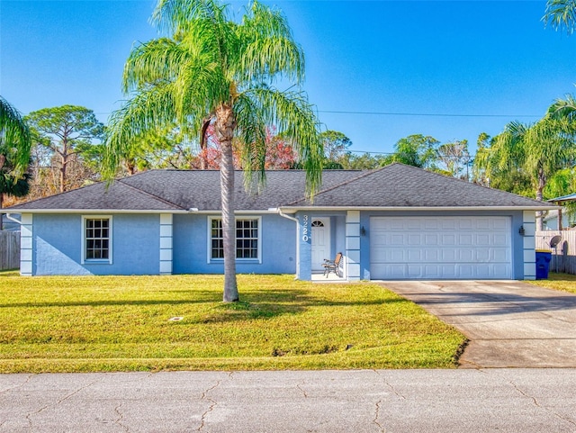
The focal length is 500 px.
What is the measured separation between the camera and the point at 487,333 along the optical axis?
8.76 meters

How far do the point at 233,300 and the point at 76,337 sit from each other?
11.3 ft

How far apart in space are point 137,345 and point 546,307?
8.83 meters

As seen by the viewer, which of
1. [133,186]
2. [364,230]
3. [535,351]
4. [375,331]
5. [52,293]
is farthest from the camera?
[133,186]

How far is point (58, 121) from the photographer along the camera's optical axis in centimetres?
4494

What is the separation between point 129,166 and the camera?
35.4 m

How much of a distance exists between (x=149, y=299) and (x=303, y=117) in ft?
18.8

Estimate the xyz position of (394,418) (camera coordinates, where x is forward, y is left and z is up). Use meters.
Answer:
(4.87, -1.03, -1.95)

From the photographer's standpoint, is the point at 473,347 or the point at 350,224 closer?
the point at 473,347

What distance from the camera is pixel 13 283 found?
16000 millimetres

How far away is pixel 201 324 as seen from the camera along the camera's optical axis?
9562 mm

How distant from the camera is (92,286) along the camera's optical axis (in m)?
14.9

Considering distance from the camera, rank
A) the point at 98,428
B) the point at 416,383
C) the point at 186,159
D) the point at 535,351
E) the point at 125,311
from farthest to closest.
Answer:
the point at 186,159 → the point at 125,311 → the point at 535,351 → the point at 416,383 → the point at 98,428

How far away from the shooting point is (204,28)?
10.4 m

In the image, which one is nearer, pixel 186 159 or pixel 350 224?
pixel 350 224

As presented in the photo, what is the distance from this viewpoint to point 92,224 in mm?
18844

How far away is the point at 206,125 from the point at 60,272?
34.3 ft

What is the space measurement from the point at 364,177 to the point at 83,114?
35542 millimetres

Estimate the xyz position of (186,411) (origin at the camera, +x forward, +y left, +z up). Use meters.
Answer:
(5.06, 1.02, -1.97)

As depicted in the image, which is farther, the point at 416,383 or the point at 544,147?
the point at 544,147

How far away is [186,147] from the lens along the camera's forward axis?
37.2m

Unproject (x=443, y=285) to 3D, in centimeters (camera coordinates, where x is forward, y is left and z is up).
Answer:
(1498, -463, -207)

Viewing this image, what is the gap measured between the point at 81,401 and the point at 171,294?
7536 millimetres
